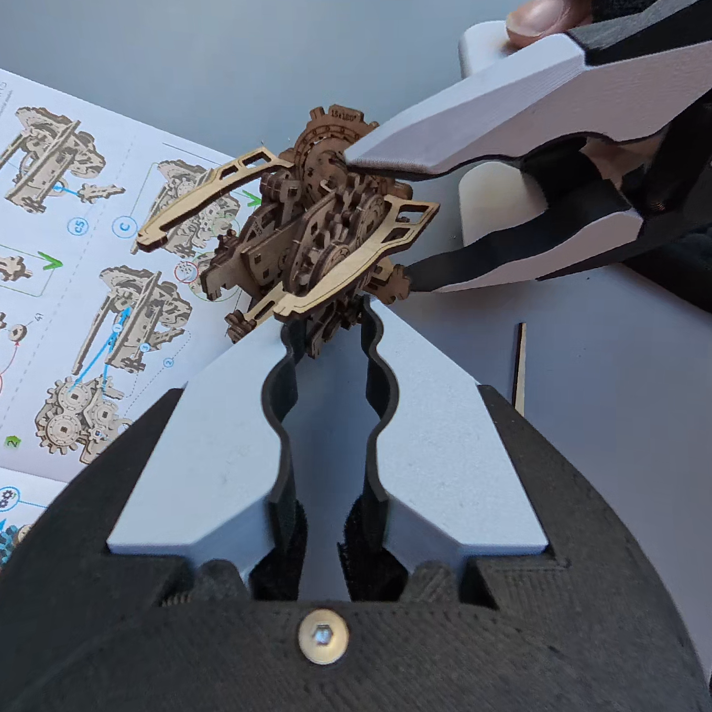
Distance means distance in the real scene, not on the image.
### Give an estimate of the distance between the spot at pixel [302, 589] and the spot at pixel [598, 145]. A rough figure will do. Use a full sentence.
The distance from the spot at pixel [302, 589] to the spot at pixel [598, 145] is 8 inches.

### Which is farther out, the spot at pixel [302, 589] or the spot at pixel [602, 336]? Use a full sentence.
When the spot at pixel [302, 589] and the spot at pixel [602, 336] are compared by camera distance, the farther is the spot at pixel [602, 336].

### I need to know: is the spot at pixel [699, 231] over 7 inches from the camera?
Yes

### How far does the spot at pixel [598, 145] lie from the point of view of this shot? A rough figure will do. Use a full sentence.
The spot at pixel [598, 145] has a depth from the camera of 7 inches.

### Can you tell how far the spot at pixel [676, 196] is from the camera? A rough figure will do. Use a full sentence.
The camera is separated from the spot at pixel [676, 196] by 6 inches.

